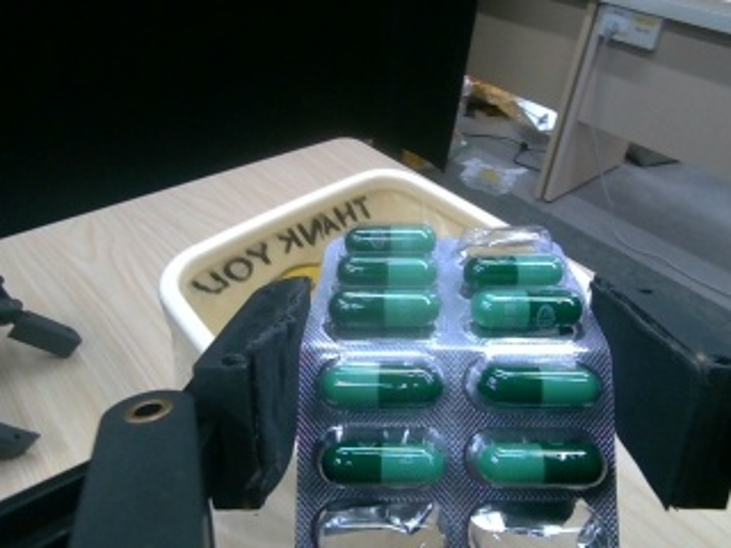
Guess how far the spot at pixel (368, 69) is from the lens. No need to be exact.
1.53 m
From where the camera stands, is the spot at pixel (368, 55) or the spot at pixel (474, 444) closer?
the spot at pixel (474, 444)
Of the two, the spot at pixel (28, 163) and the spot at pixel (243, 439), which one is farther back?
the spot at pixel (28, 163)
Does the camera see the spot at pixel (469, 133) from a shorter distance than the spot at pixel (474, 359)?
no
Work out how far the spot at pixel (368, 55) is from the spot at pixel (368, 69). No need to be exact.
0.04 m
